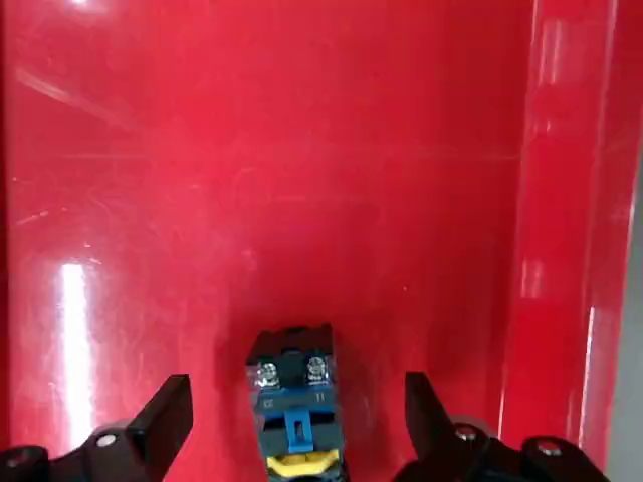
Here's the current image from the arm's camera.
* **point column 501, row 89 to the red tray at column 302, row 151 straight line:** 8.3 cm
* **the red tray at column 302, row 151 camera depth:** 15.6 cm
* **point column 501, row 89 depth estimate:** 15.4 cm
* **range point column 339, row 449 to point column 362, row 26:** 15.8 cm
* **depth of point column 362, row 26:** 15.2 cm
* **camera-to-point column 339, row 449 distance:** 13.2 cm
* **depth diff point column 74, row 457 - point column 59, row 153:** -6.2 cm
